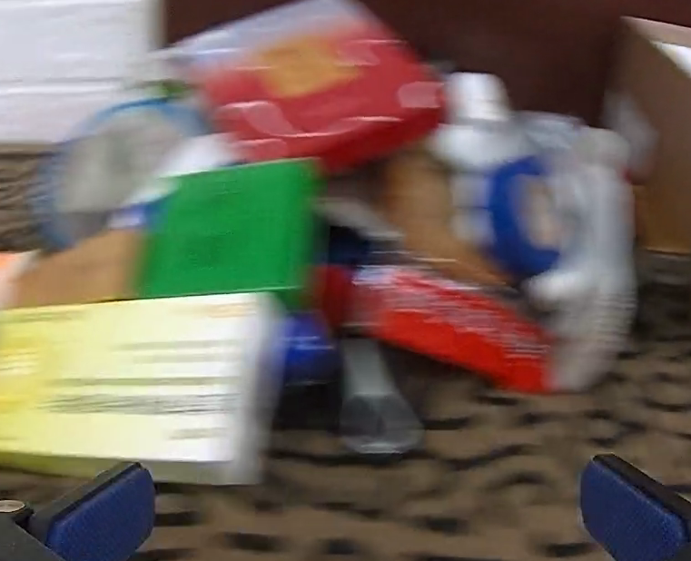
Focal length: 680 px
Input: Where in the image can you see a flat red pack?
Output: [452, 326]
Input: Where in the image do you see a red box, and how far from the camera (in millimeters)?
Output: [325, 94], 324 mm
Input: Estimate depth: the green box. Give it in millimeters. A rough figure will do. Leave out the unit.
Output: 255
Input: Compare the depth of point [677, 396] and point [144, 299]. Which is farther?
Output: point [677, 396]
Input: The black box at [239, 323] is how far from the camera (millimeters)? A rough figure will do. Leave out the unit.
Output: Black box not found
